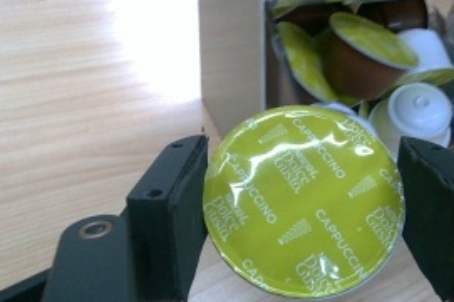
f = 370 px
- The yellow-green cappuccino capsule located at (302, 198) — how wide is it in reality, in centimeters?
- 4.9cm
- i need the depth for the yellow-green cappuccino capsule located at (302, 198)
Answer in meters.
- 0.086m
